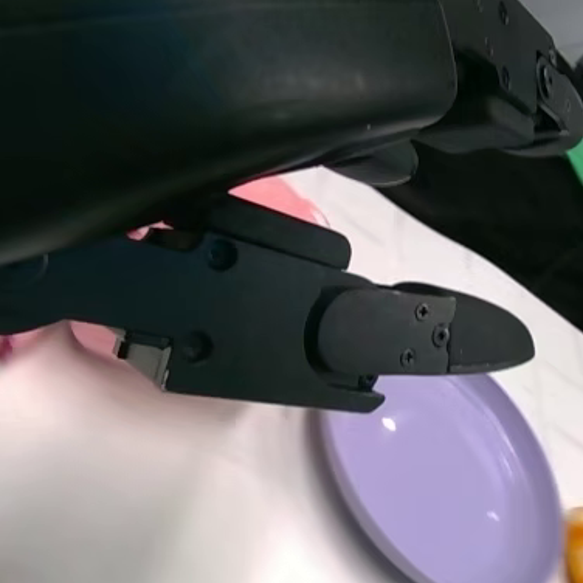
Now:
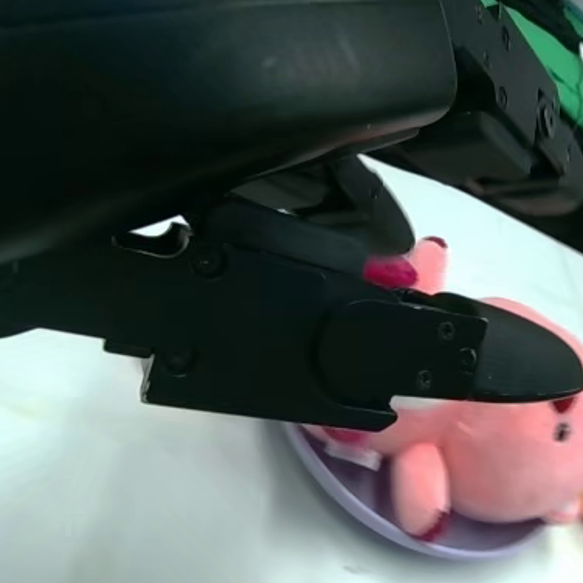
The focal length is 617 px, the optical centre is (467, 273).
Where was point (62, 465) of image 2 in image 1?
[141, 452]
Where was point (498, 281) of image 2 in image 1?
hidden
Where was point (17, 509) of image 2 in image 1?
[103, 483]
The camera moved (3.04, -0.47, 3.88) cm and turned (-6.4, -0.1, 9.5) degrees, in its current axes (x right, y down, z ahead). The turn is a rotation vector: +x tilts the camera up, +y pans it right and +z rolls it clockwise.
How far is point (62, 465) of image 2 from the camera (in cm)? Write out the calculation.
Same point in image 1: (141, 452)
Lens distortion: small
Without the rotation = (141, 452) rotated by (6.4, 0.1, -9.5) degrees = (179, 429)
Shift in x = 179 - 62 = 117 px
Pixels from centre = 179 - 467 = -288 px
Depth = (focal length * move right - pixels from centre * move ahead) / shift = (617 * 3.04 - (-288) * 3.88) / 117 = (1875.68 - (-1117.44)) / 117 = 2993.12 / 117 = 25.6 cm
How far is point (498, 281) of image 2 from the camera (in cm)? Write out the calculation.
Same point in image 1: hidden, so can't triangulate
Depth by eye ~ 60.3 cm
